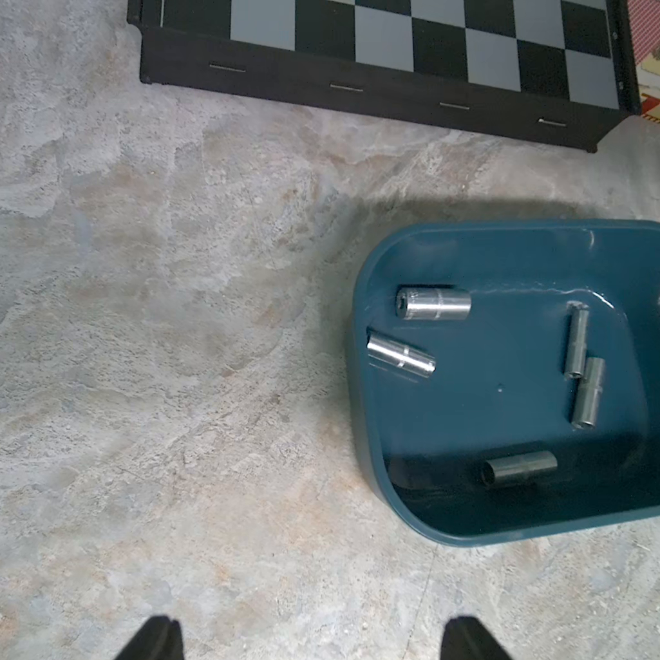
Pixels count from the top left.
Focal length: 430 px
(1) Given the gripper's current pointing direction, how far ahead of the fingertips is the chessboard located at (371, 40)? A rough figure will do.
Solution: about 29 centimetres
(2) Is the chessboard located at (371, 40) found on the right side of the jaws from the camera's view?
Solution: yes
